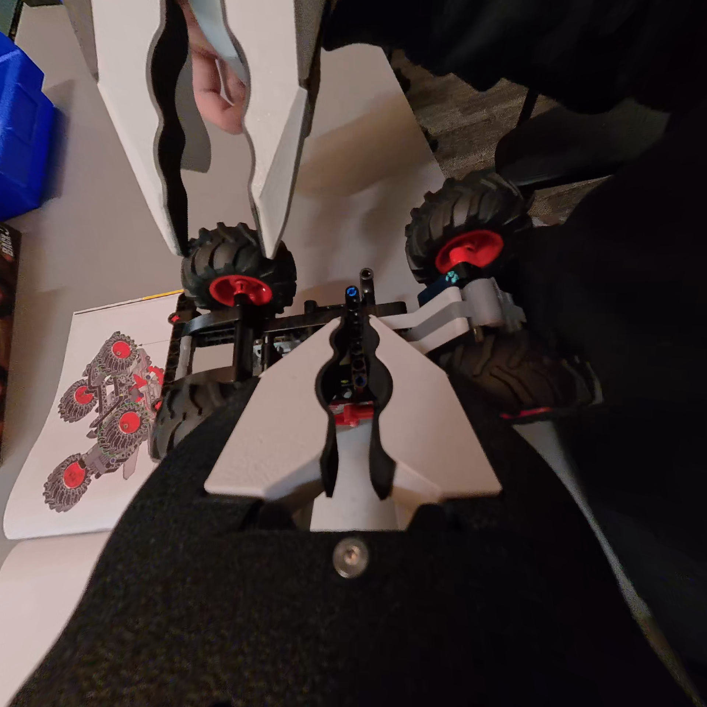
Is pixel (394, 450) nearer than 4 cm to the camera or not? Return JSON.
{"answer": false}
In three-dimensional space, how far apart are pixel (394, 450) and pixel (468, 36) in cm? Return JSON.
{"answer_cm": 26}
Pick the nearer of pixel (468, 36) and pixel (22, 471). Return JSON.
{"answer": "pixel (468, 36)"}
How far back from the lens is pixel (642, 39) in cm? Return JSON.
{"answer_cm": 19}
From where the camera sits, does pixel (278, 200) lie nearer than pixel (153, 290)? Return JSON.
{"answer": true}
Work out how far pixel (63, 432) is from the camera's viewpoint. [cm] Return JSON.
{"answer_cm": 24}
